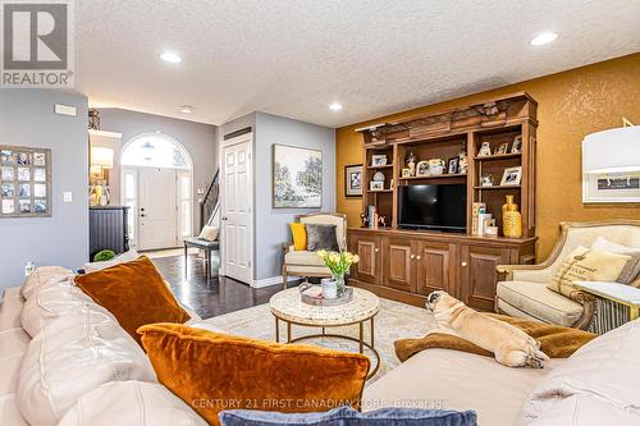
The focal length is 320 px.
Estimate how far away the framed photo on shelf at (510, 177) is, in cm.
336.7
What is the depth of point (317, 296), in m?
2.281
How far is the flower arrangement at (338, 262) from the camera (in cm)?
240.0
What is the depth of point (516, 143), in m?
3.311
